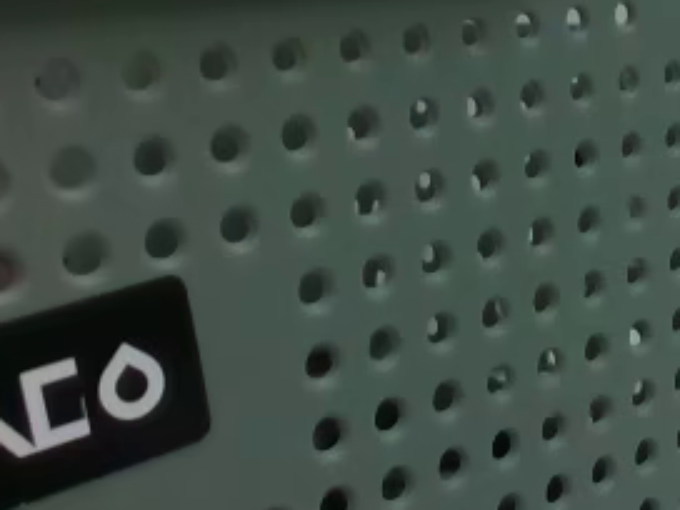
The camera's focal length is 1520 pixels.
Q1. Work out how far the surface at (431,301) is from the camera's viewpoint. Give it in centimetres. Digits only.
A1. 21.6

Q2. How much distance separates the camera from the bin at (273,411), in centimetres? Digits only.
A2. 20.3

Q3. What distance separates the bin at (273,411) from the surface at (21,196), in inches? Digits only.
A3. 1.8

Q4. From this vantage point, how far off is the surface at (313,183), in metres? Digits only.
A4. 0.202

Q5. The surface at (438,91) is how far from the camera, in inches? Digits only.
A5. 8.3

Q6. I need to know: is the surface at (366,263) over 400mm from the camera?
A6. No

